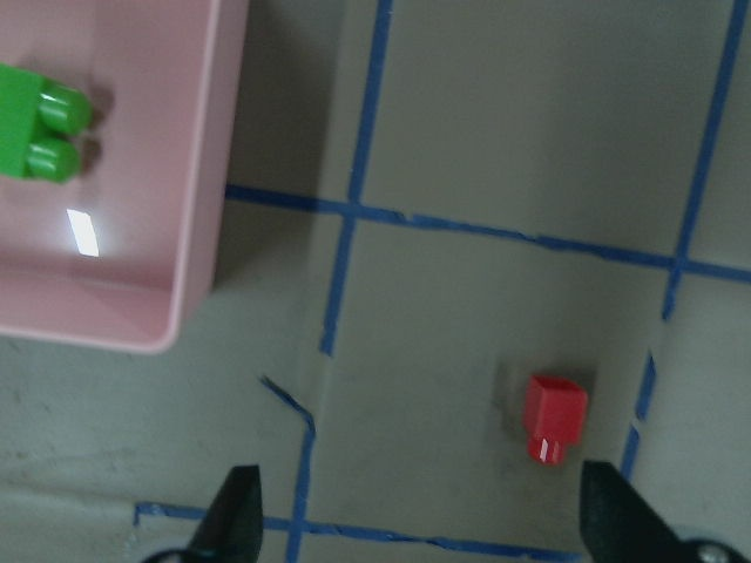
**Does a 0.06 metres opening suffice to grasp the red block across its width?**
Yes

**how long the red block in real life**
About 0.060 metres

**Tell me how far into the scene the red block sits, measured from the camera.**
About 0.366 metres

